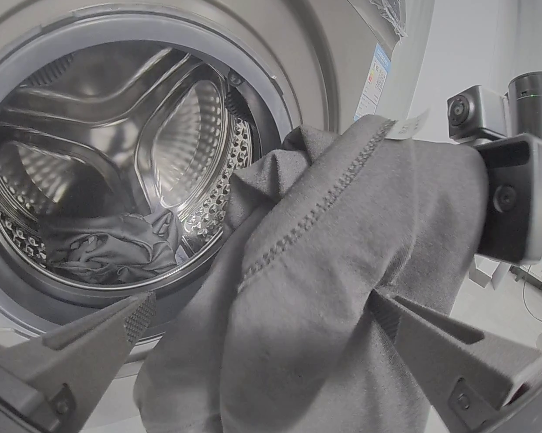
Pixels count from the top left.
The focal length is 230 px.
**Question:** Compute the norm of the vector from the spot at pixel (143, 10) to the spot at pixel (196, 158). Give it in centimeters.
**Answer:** ~43.1 cm

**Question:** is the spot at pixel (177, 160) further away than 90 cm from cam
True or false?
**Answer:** False

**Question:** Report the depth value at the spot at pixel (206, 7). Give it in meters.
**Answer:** ~0.108 m

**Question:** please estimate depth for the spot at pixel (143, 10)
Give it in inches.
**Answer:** ~3.4 in

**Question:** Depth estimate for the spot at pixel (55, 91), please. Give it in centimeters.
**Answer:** ~23.2 cm

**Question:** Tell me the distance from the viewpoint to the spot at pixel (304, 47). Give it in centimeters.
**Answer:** ~17.4 cm

